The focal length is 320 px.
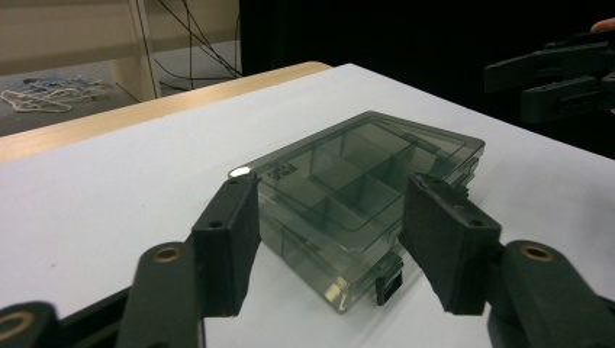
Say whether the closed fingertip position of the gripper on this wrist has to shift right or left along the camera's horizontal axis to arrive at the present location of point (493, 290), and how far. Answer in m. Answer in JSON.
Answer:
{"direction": "right", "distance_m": 0.032}

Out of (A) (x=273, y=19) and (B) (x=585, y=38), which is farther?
(A) (x=273, y=19)

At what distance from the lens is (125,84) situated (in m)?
1.880

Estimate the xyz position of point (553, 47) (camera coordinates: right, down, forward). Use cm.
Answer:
(21.2, -11.0, 26.9)

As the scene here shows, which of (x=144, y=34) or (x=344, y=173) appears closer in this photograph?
(x=344, y=173)

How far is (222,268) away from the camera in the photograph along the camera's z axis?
2.79 inches

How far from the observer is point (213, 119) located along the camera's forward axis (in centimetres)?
41.4

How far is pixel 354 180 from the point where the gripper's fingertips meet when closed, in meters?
0.159

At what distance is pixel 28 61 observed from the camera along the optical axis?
128.1cm

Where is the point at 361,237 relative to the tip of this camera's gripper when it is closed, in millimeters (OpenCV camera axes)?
(30, 39, 117)

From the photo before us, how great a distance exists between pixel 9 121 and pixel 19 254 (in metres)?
1.856

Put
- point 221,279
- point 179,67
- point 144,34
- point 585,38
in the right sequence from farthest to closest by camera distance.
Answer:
point 179,67
point 144,34
point 585,38
point 221,279

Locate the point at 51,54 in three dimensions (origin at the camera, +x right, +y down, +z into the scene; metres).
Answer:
(-1.081, -0.506, 1.319)

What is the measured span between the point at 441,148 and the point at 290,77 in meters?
0.368

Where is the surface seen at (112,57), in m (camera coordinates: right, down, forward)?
(-0.920, -0.552, 1.473)

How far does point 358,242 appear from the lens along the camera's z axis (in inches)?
9.13

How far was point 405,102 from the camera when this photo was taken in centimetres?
51.6

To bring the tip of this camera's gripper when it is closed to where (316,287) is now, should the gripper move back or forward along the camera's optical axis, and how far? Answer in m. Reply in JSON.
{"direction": "forward", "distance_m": 0.113}

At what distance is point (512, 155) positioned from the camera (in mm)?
411

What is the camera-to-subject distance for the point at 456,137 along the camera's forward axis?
1.027 feet

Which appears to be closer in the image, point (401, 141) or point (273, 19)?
point (401, 141)

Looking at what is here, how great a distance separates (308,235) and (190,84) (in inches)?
79.75

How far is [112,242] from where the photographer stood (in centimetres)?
24.6

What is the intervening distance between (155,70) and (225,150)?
1.524m

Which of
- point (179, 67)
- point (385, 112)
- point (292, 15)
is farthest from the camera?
point (179, 67)

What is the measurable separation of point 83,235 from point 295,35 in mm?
1251

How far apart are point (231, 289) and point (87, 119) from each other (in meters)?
0.464
